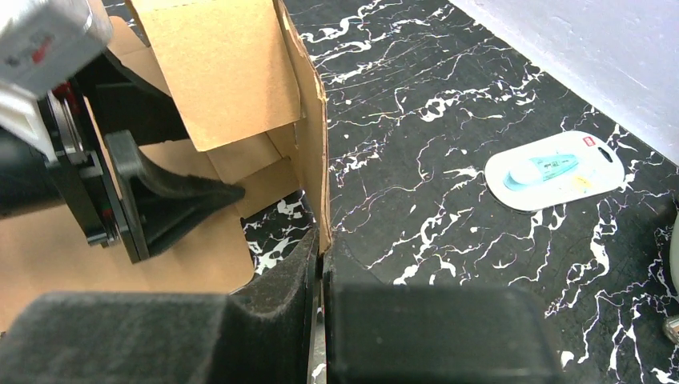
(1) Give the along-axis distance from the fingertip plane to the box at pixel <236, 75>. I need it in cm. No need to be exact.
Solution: The box at pixel <236, 75> is 6 cm ahead.
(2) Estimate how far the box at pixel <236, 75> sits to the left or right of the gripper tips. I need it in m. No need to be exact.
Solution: Estimate: 0.04 m left.
